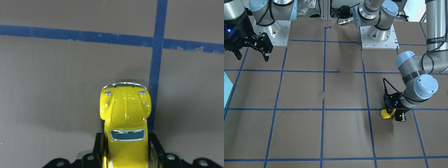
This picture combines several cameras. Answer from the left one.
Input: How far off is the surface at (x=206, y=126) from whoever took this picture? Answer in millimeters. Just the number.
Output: 176
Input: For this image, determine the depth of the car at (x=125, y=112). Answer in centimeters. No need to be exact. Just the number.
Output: 14
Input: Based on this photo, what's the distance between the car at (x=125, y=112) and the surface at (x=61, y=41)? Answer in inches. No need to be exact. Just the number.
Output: 4
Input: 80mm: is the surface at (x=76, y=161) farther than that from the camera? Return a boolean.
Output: True
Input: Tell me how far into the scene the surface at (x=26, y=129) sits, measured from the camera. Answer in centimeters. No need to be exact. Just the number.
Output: 17
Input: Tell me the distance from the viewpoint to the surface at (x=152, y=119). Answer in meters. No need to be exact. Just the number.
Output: 0.17
